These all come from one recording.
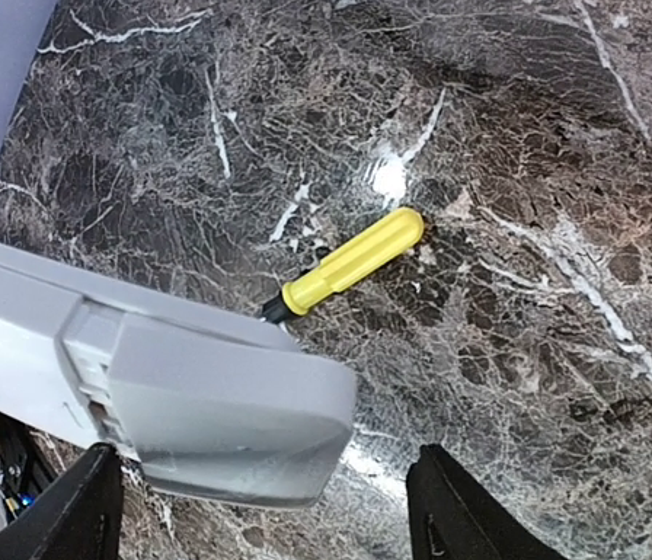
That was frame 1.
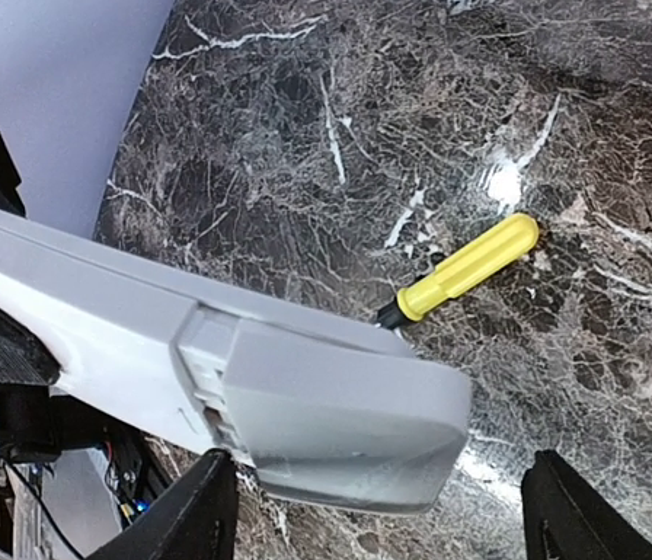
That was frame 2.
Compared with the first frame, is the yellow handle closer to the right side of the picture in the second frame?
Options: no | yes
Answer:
yes
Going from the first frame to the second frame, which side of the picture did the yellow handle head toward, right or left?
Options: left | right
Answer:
right
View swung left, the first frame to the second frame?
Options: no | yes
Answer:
yes
